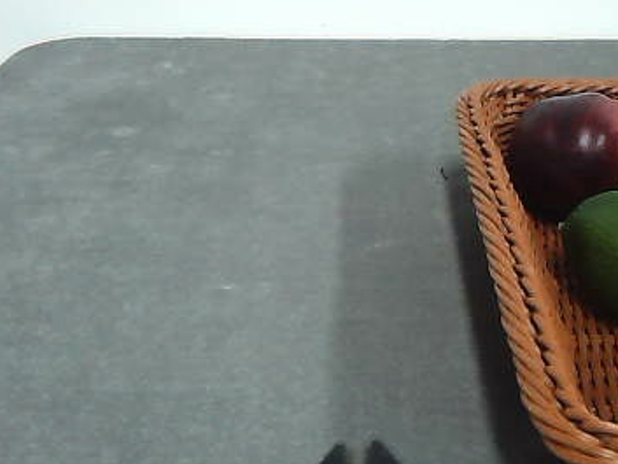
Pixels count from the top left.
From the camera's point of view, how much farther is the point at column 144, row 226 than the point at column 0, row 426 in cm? About 12.9 centimetres
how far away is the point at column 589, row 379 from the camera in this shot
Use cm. About 29.3 centimetres
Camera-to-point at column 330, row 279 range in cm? About 38.0 centimetres
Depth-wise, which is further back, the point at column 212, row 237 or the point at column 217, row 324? The point at column 212, row 237
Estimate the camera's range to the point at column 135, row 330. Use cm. About 34.9 centimetres
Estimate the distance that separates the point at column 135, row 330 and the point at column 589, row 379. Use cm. About 19.0 centimetres
